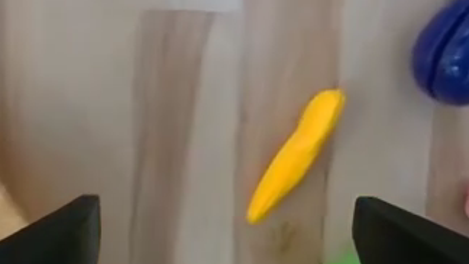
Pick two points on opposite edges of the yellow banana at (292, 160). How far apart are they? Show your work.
True size ≈ 6.7 cm
Edges: (254, 222), (337, 91)
Size in pixels = √((337 − 254)² + (222 − 91)²) = 155 px
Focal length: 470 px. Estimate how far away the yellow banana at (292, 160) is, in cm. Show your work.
Depth = focal length × true size / size in pixels = 470 × 6.7 / 155 = 20.3 cm
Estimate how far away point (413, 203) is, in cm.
21.5
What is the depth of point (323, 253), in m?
0.21
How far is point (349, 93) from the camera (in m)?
0.21
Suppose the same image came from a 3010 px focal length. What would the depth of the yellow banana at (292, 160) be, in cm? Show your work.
Depth = focal length × true size / size in pixels = 3010 × 6.7 / 155 = 130.1 cm
